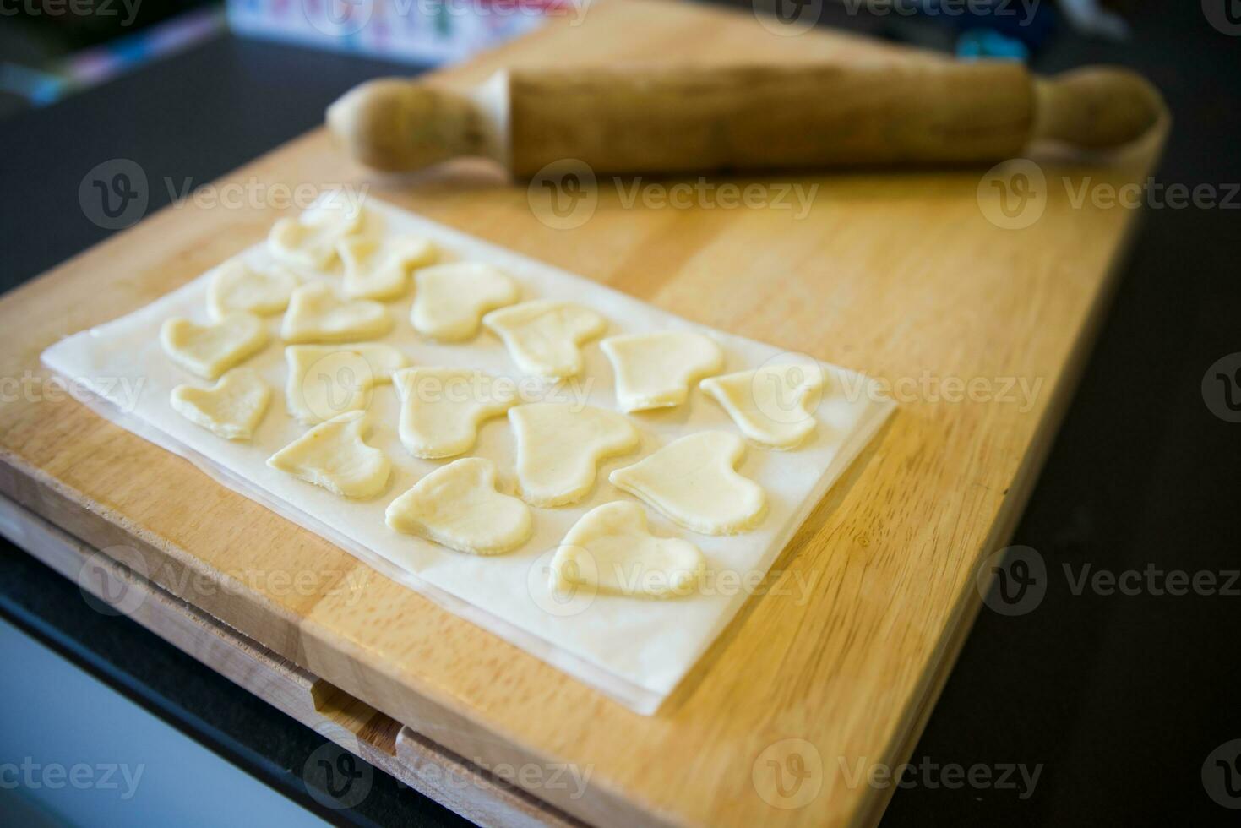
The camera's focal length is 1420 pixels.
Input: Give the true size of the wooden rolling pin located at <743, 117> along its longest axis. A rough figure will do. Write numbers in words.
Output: sixteen inches
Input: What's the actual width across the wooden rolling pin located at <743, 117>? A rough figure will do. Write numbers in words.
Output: two inches
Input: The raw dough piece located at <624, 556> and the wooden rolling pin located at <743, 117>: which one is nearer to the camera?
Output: the raw dough piece
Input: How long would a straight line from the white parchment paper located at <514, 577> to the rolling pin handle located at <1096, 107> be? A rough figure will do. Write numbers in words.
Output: seventeen inches
